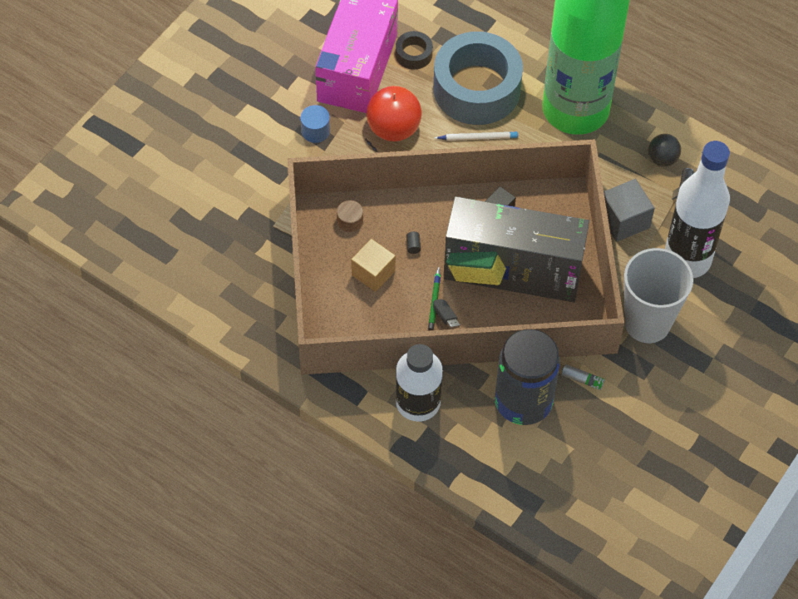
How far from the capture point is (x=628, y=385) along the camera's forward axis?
2.26m

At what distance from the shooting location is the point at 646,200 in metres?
2.33

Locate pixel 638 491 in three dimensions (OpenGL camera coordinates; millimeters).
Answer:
(277, -221, -2189)

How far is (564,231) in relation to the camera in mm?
2241

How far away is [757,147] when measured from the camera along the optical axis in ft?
10.96

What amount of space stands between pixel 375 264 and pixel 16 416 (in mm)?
1003

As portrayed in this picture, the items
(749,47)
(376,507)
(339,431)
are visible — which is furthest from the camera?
(749,47)

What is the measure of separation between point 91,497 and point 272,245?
2.681 ft

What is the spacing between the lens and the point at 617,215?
7.603 feet

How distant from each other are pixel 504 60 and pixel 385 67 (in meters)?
0.16

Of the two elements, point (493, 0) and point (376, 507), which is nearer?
point (376, 507)

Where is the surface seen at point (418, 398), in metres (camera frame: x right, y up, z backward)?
(0.022, -0.114, -2.180)

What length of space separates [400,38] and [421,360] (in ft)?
1.76

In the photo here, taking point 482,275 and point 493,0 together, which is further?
point 493,0

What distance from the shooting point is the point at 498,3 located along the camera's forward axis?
3496 millimetres

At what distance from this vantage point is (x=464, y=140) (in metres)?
2.43

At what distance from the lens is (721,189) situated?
2194 millimetres
